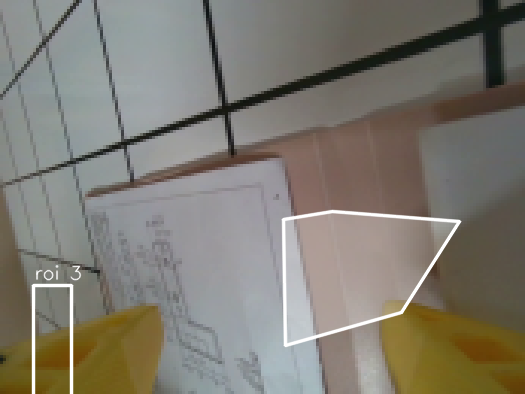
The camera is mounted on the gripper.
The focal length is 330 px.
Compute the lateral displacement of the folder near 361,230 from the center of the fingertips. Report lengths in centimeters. Right: 3.2 cm.
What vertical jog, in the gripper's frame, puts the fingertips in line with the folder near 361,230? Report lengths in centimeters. Up: 1.3 cm.
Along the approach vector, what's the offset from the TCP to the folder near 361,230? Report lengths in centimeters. 2.8 cm.
